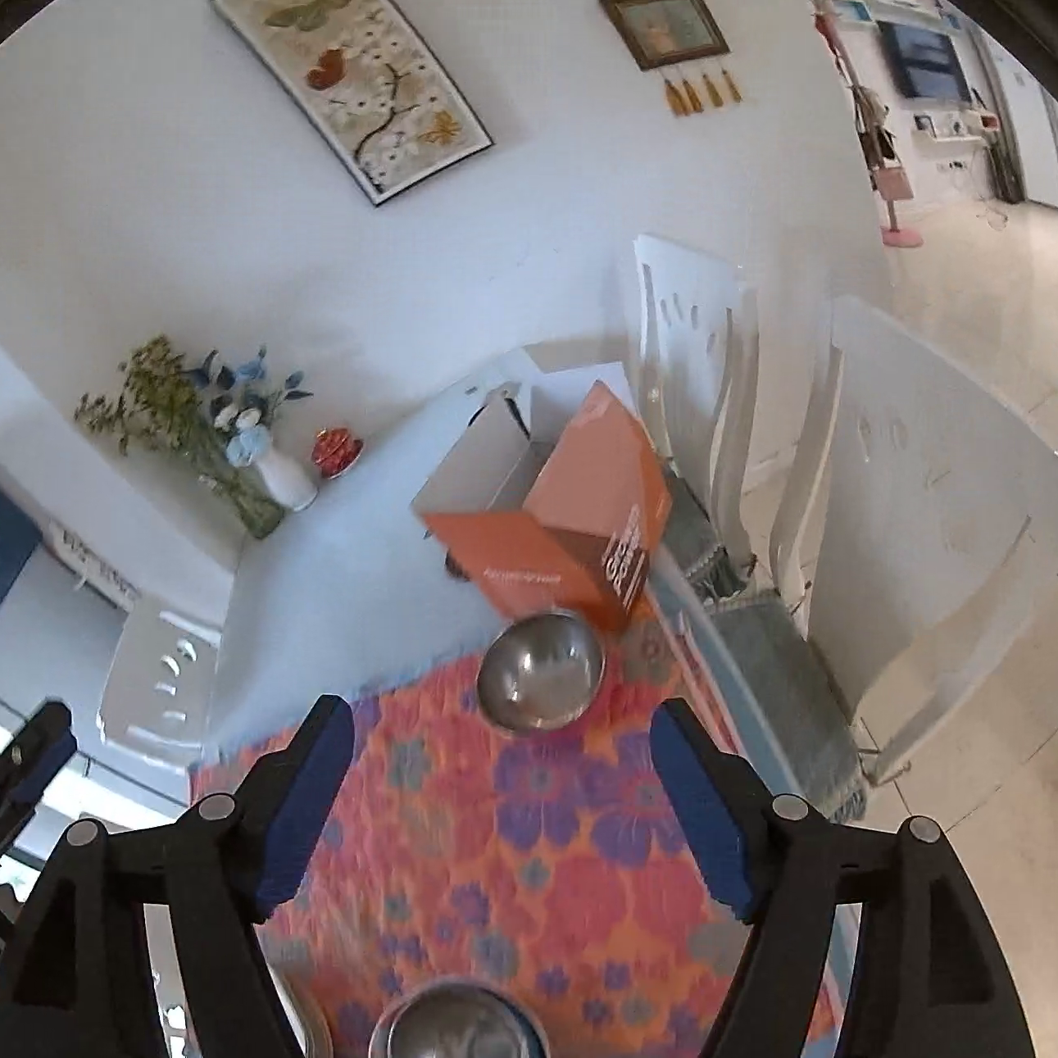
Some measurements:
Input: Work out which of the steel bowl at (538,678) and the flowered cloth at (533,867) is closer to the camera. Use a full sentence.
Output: Out of the steel bowl at (538,678) and the flowered cloth at (533,867), closest to the camera is the flowered cloth.
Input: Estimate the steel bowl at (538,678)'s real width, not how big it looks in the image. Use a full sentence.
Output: From the image, the width of the steel bowl at (538,678) is estimated at 10.6 cm.
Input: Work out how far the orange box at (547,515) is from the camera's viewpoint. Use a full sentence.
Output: From where the picture was taken, the orange box at (547,515) is about 36.1 cm away.
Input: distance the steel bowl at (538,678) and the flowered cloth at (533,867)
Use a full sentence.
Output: The Euclidean distance from the steel bowl at (538,678) to the flowered cloth at (533,867) measures 15.6 cm.
